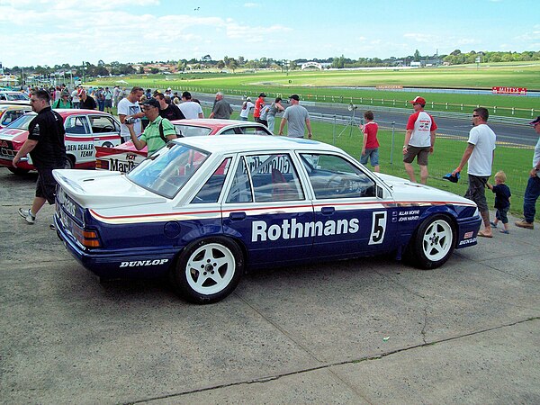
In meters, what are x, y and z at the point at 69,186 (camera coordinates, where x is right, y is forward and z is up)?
(-1.93, 5.32, 0.15)

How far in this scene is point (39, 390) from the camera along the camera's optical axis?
3639 mm

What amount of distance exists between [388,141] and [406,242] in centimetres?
1607

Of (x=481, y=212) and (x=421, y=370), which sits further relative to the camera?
(x=481, y=212)

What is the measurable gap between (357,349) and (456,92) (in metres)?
77.3

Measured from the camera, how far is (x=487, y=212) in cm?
802

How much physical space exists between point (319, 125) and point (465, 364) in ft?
83.9

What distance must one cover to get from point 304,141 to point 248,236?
1.50 meters

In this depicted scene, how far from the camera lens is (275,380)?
3924 millimetres

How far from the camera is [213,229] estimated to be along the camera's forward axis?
16.6 feet

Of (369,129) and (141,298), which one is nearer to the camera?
(141,298)

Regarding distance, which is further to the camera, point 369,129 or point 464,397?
point 369,129

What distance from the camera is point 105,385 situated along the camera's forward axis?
12.2 ft

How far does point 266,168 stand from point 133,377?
8.20 ft

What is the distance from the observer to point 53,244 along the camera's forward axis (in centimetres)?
682

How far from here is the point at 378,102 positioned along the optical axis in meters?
55.8

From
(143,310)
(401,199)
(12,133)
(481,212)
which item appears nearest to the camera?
(143,310)

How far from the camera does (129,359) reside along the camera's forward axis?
4086mm

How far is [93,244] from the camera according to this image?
474 centimetres

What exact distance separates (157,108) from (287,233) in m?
3.11

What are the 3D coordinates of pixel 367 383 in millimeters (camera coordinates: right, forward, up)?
(696, 3939, -1292)

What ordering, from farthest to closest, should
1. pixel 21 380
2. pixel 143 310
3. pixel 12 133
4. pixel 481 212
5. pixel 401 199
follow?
pixel 12 133, pixel 481 212, pixel 401 199, pixel 143 310, pixel 21 380

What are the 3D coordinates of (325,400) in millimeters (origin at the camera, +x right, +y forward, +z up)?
(371, 3705, -1324)
